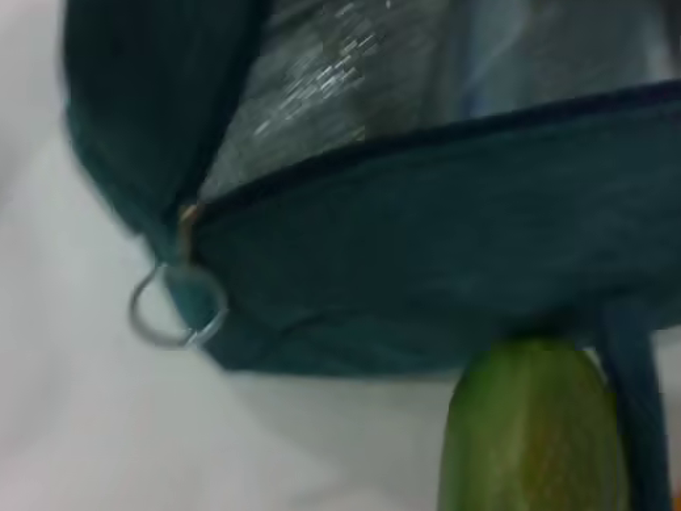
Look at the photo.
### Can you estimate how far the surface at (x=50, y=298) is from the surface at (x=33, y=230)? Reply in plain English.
The segment joining the surface at (x=33, y=230) and the surface at (x=50, y=298) has a length of 1.4 inches.

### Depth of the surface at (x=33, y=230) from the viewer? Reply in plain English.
The depth of the surface at (x=33, y=230) is 14.8 inches.

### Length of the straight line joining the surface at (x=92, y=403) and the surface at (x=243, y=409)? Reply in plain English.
As the crow flies, the surface at (x=92, y=403) to the surface at (x=243, y=409) is 2.6 inches.

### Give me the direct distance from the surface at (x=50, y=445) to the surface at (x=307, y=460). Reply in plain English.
The distance separating the surface at (x=50, y=445) and the surface at (x=307, y=460) is roughly 4.3 inches.

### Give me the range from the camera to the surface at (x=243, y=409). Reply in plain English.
Relative to the camera, the surface at (x=243, y=409) sits at a depth of 13.7 inches.

